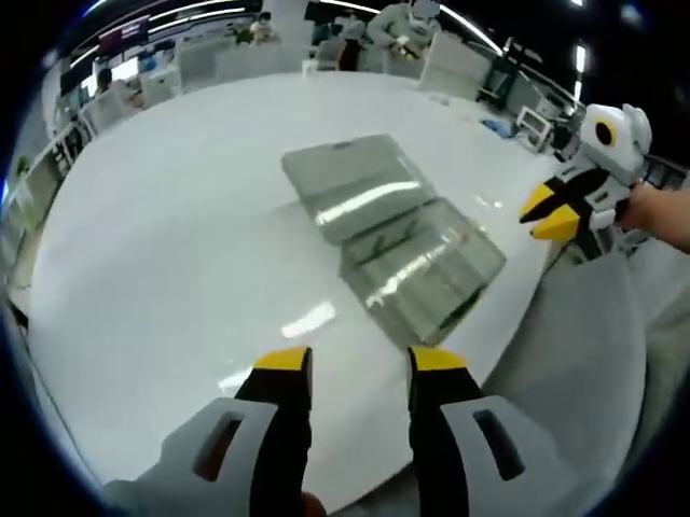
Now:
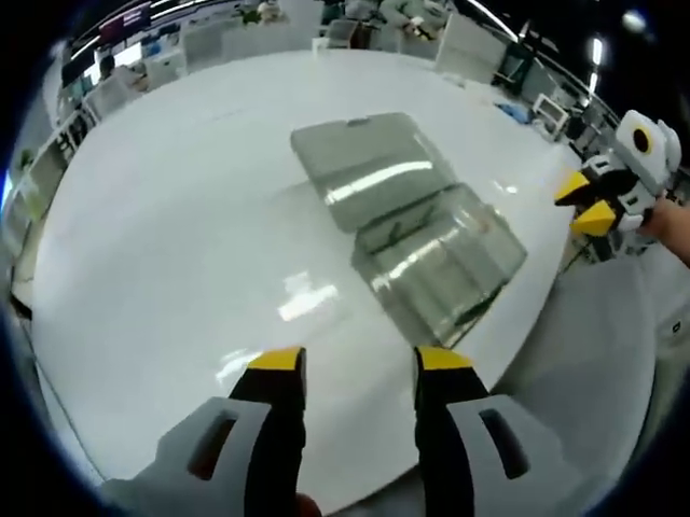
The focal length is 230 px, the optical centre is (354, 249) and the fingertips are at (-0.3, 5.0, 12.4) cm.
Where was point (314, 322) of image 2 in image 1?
[304, 330]
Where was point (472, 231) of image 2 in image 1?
[454, 243]
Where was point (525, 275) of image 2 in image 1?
[505, 278]
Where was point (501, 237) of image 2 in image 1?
[480, 245]
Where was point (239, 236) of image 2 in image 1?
[234, 253]
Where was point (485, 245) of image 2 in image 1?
[464, 253]
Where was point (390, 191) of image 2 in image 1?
[375, 208]
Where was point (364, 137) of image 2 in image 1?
[350, 159]
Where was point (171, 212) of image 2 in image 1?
[168, 229]
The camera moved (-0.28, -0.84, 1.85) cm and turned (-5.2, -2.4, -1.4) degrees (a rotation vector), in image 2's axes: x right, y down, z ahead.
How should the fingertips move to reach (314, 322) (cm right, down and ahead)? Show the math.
In image 1: (304, 330)
Lens distortion: small
Corrected for the turn = (304, 330) rotated by (5.2, 2.4, 1.4) degrees = (314, 306)
Parallax in y = 306 − 322 = -16 px
Pixels from centre = 306 − 249 = 57 px
Depth = (focal length × move down − pixels from centre × move ahead) ÷ parallax = (230 × (-0.84) − 57 × 1.85) ÷ (-16) = (-193.2 − 105.45) ÷ (-16) = -298.65 ÷ (-16) = 18.7 cm
Right of the camera ≈ -3.5 cm
Down from the camera ≈ 6.2 cm
From the fingertips = (right, down, depth) − fingertips = (-3.5, 6.2, 18.7) − (-0.3, 5.0, 12.4) = (-3.2, 1.2, 6.3) cm
Would the fingertips close on that exact spot? no
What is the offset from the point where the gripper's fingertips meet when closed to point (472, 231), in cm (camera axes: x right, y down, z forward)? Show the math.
In image 1: (454, 243)
Lens distortion: small
Corrected for the turn = (454, 243) rotated by (5.2, 2.4, 1.4) degrees = (467, 224)
Parallax in y = 224 − 231 = -7 px, too small to triangulate
Depth ≈ 25.8 cm
Right of the camera ≈ 14.6 cm
Down from the camera ≈ -2.3 cm
From the fingertips = (right, down, depth) − fingertips = (14.6, -2.3, 25.8) − (-0.3, 5.0, 12.4) = (14.9, -7.3, 13.4) cm
Would the fingertips close on that exact spot? no
